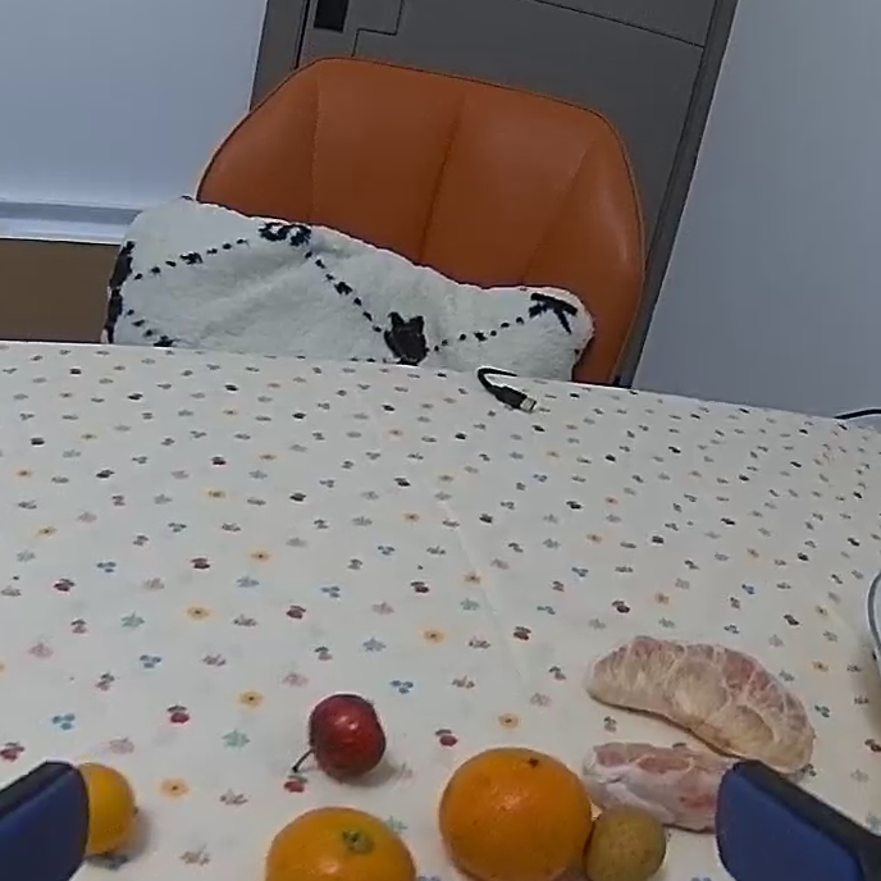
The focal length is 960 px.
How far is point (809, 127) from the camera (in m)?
1.44
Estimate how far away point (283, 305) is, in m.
0.89
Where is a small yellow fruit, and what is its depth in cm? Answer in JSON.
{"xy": [114, 789], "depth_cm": 24.6}
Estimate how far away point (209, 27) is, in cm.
149.5
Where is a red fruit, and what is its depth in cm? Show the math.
Location: (350, 743)
Edge pixels: (347, 694), (347, 779)
Apparent span = 779 - 694 = 85 px
Actual span ≈ 2.6 cm
Depth = focal length * actual span / apparent span = 960 * 2.6 / 85 = 29.4 cm
